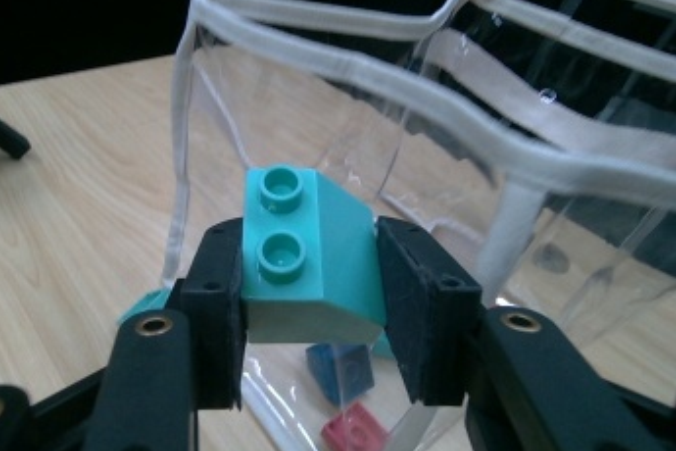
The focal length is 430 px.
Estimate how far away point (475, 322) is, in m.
0.073
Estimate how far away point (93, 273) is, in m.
0.325
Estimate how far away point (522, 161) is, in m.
0.113
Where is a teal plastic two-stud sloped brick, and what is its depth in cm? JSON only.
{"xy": [310, 255], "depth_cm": 9.0}
